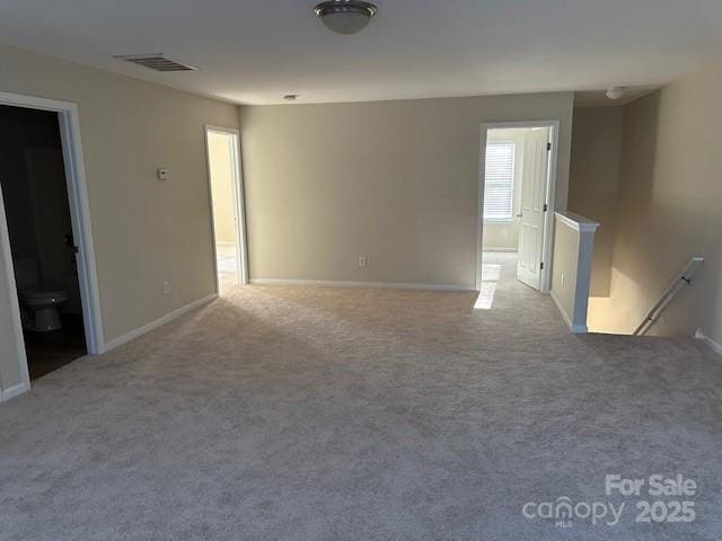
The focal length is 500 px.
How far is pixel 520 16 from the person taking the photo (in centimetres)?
268

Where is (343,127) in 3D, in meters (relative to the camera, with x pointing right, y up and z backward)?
(-0.21, 1.75, -6.18)

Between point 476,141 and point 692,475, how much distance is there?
14.0 feet

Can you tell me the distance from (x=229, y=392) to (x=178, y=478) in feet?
3.19

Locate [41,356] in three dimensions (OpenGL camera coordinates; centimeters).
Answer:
(-263, -71, -414)

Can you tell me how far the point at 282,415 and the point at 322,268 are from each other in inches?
144

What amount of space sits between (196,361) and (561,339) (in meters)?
3.05

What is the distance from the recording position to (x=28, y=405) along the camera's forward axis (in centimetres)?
323

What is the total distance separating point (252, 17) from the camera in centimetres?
268

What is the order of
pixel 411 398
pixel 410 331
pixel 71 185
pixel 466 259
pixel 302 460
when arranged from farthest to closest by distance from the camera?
pixel 466 259 → pixel 410 331 → pixel 71 185 → pixel 411 398 → pixel 302 460

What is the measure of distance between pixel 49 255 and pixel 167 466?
356 cm

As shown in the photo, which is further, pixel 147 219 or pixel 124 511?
pixel 147 219

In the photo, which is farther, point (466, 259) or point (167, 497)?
point (466, 259)

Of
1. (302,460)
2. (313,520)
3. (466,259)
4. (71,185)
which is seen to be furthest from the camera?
(466,259)

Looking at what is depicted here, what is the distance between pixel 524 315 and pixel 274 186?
11.4 feet

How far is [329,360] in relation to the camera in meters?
3.97

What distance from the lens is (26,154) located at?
4.89m

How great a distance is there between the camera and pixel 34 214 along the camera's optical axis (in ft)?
16.5

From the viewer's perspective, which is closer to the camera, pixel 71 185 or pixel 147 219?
pixel 71 185

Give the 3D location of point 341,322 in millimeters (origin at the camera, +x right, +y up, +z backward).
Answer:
(-195, -518, -4969)

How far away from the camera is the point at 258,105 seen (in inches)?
249

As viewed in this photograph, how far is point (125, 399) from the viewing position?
3312mm

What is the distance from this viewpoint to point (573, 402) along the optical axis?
3.17 meters
